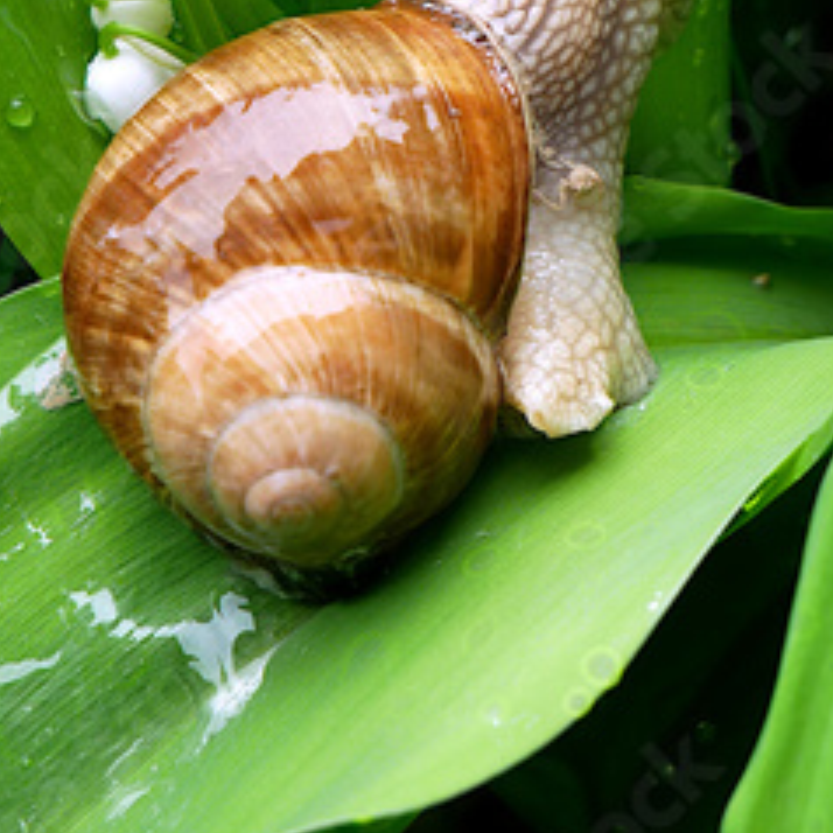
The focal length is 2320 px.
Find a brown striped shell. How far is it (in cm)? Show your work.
Pixel: (309, 281)
Edge pixels: (232, 547), (393, 1)
Size in pixels = √((393 − 232)² + (547 − 1)²) = 569 px
Actual size ≈ 4.1 cm
Depth = focal length × actual size ÷ size in pixels = 2320 × 4.1 ÷ 569 = 16.7 cm
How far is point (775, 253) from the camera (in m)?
0.189
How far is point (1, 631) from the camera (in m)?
0.170
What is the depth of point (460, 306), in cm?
17.1
